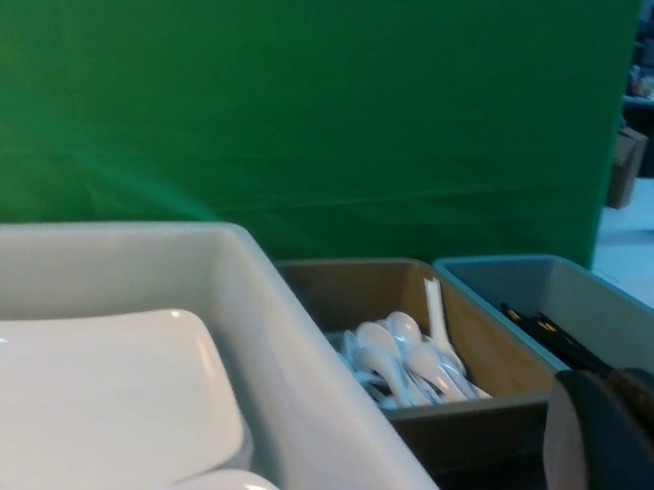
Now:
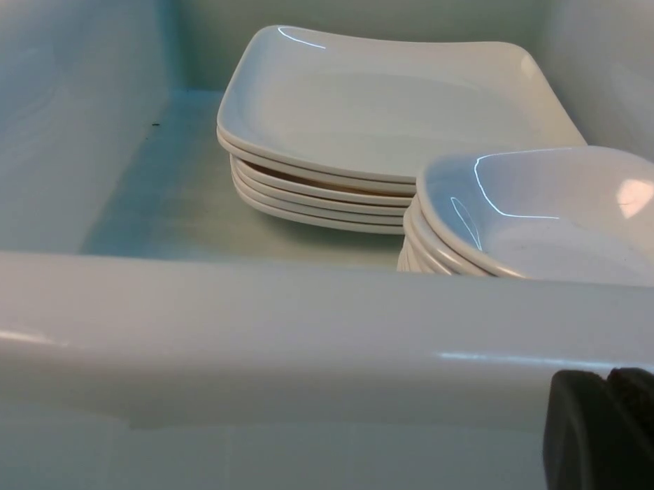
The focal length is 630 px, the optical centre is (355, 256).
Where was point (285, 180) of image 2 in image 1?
out of view
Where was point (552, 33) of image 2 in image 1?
[219, 297]
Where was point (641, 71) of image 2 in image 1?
[271, 356]
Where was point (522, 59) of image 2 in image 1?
[194, 327]
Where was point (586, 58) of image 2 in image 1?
[241, 329]
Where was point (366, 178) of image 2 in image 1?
out of view
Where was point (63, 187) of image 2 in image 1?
out of view
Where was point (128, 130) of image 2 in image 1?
out of view
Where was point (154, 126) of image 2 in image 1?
out of view
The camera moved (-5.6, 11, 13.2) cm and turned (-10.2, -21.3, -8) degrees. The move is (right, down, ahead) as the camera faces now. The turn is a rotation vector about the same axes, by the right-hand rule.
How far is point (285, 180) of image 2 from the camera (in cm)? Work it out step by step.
In image 1: out of view, so can't triangulate
Estimated depth ≈ 36.8 cm
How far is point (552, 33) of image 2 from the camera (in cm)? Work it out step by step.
In image 1: (219, 297)
Lens distortion: small
Corrected for the turn = (219, 297) rotated by (10.2, 21.3, 8) degrees = (459, 181)
Disparity in y = 181 - 33 = 148 px
Pixels from centre = 181 - 256 = -75 px
Depth = (focal length · move down - pixels from centre · move ahead) / disparity = (630 · 11 - (-75) · 13.2) / 148 = (6930 - (-990)) / 148 = 7920 / 148 = 53.5 cm
